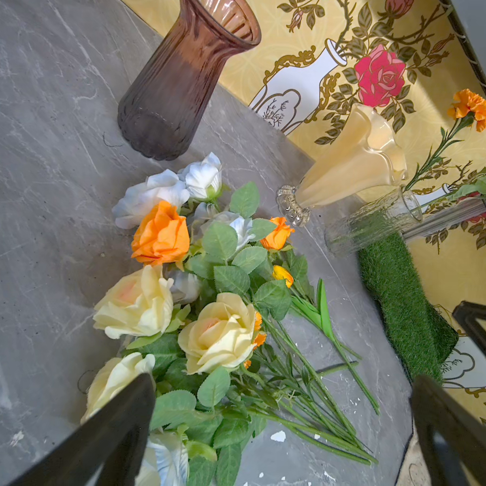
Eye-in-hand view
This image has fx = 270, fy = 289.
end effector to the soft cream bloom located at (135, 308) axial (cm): 12.6
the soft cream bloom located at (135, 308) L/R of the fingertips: left
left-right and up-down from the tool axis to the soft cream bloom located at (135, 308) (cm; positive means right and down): (-12.8, 7.4)
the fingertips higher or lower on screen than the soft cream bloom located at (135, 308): lower
